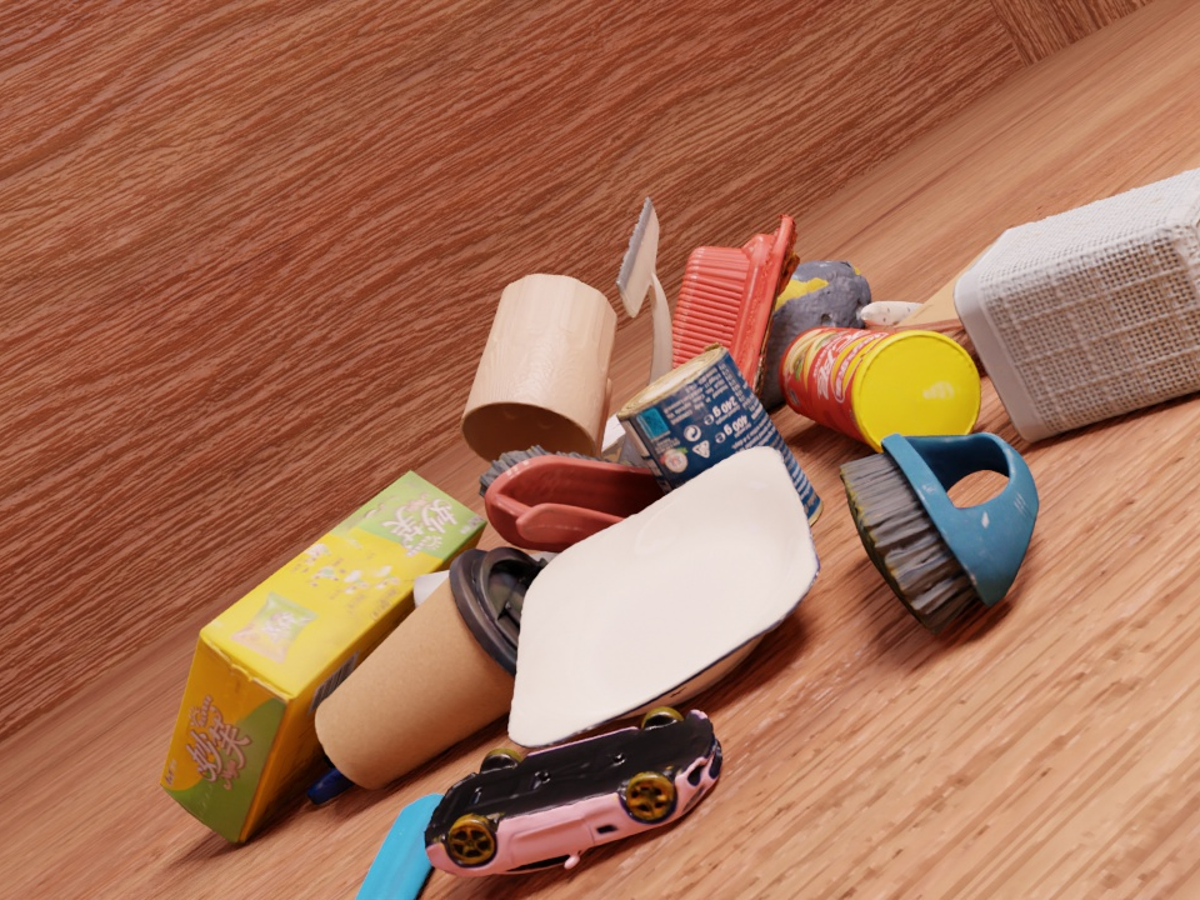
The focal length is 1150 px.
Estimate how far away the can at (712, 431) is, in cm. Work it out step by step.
Edge pixels: (703, 351), (811, 521)
True size across the line of sight: about 11.5 cm
Size in pixels = sqrt((811 - 703)^2 + (521 - 351)^2) = 201 px
Distance from the camera = focal length * true size / size in pixels = 1150 * 11.5 / 201 = 65.8 cm
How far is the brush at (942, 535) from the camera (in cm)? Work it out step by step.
Edge pixels: (939, 436), (939, 632)
True size across the line of sight: about 8.1 cm
Size in pixels = 632 - 436 = 196 px
Distance from the camera = focal length * true size / size in pixels = 1150 * 8.1 / 196 = 47.5 cm
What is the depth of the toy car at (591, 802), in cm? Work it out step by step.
Edge pixels: (424, 838), (724, 759)
True size across the line of sight: about 12.1 cm
Size in pixels = sqrt((724 - 424)^2 + (838 - 759)^2) = 310 px
Distance from the camera = focal length * true size / size in pixels = 1150 * 12.1 / 310 = 44.9 cm
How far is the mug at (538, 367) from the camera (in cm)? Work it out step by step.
Edge pixels: (552, 274), (552, 452)
True size across the line of sight: about 11.5 cm
Size in pixels = 452 - 274 = 178 px
Distance from the camera = focal length * true size / size in pixels = 1150 * 11.5 / 178 = 74.3 cm
